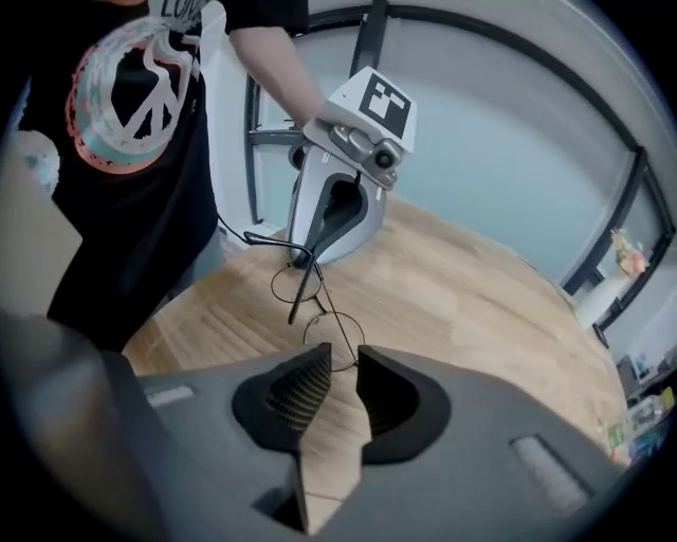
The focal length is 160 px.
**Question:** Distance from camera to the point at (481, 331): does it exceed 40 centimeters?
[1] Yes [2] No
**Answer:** 2

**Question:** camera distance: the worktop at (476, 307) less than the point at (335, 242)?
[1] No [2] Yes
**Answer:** 1

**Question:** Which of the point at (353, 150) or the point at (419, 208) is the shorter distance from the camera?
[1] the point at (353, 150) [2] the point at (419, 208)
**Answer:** 1

